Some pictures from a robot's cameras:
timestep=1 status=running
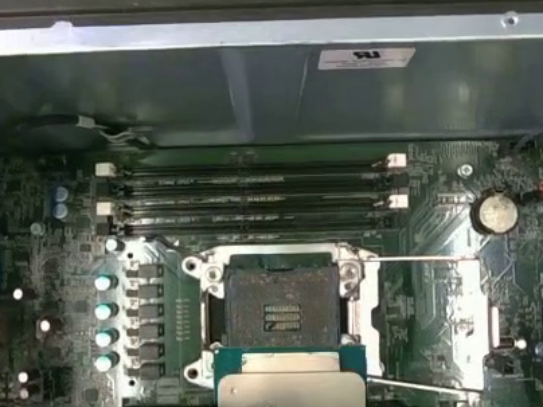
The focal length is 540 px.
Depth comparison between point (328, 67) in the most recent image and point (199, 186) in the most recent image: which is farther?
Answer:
point (199, 186) in the most recent image
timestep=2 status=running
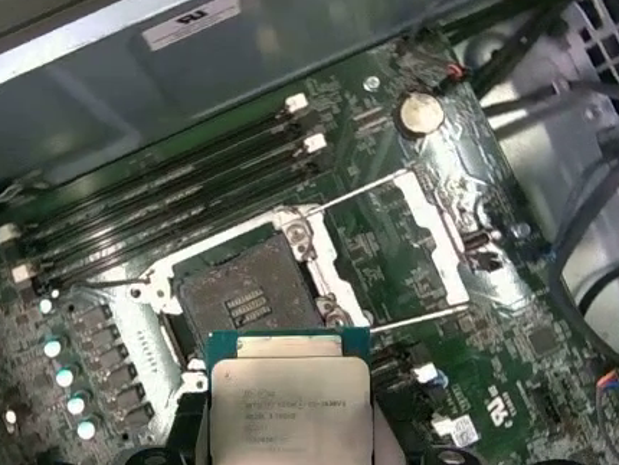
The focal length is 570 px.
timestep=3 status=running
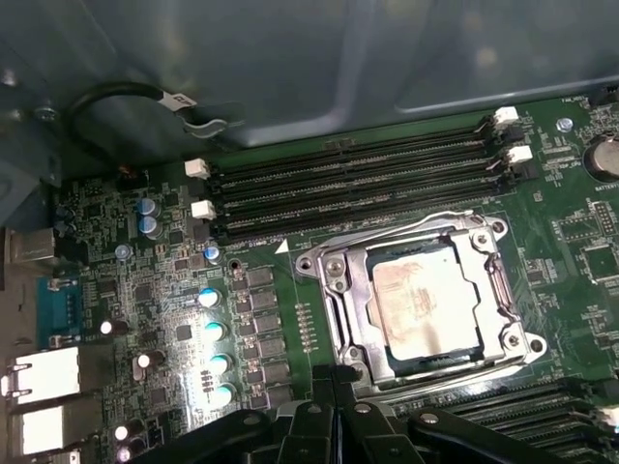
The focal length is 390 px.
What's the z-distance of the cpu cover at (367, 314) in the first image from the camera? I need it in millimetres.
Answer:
approximately 270 millimetres
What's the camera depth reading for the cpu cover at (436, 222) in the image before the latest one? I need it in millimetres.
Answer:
approximately 280 millimetres
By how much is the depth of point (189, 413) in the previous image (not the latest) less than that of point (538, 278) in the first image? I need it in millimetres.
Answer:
135 millimetres
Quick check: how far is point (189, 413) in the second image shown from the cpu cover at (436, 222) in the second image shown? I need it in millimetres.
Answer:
approximately 171 millimetres
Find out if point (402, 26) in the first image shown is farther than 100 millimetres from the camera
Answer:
yes
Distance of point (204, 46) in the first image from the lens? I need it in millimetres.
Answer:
approximately 138 millimetres
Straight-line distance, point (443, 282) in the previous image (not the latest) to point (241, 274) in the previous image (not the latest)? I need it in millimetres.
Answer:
approximately 96 millimetres
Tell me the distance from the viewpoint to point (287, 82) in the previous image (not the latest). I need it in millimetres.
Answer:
approximately 275 millimetres
